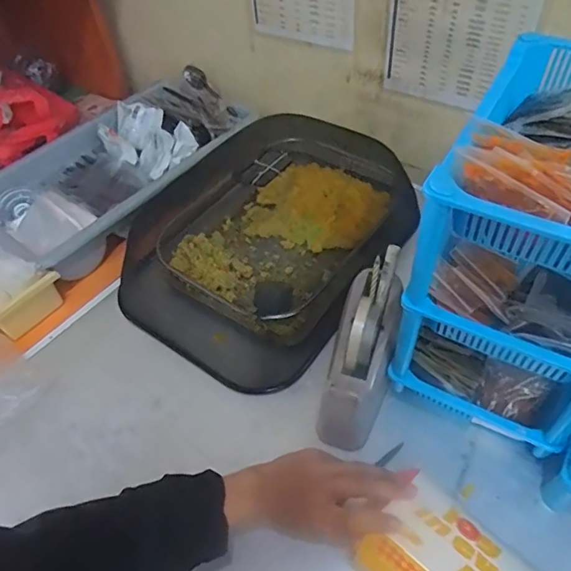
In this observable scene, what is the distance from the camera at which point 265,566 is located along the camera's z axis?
19.84 inches

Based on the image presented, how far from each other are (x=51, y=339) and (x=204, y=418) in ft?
0.829

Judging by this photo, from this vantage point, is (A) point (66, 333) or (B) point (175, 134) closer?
(A) point (66, 333)

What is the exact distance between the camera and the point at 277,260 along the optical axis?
30.58 inches

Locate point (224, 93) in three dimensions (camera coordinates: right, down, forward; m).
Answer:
(-0.117, -0.371, 0.942)

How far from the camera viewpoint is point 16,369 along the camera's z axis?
2.171ft

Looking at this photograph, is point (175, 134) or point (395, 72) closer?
point (395, 72)

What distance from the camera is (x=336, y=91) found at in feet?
2.860

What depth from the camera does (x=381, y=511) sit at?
43.6 cm

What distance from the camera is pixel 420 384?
604mm

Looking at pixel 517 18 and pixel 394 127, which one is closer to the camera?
pixel 517 18

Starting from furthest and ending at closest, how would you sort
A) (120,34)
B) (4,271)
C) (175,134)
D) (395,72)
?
(120,34) > (175,134) > (395,72) > (4,271)

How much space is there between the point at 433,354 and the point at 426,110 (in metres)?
0.437

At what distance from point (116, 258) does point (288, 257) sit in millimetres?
296

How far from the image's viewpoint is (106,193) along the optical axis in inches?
35.33

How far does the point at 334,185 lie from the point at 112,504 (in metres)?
0.558

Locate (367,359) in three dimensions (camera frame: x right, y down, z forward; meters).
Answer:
(0.096, 0.086, 0.569)

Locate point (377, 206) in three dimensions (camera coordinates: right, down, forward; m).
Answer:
(0.148, -0.126, 0.779)

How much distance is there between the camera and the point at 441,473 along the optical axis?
0.554m

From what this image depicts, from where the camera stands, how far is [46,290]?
2.373 feet

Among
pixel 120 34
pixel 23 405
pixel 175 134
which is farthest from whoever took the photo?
pixel 120 34

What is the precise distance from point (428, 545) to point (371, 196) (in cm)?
52.3

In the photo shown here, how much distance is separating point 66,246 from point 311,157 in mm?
417
